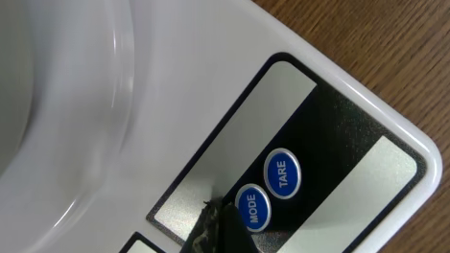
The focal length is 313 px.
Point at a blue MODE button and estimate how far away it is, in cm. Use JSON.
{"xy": [253, 209], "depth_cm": 9.6}
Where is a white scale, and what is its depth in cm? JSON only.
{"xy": [340, 102], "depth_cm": 8.8}
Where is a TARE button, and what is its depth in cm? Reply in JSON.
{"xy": [281, 173], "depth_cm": 9.3}
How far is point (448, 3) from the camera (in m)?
0.098
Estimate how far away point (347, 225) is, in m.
0.093
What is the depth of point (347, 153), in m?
0.090
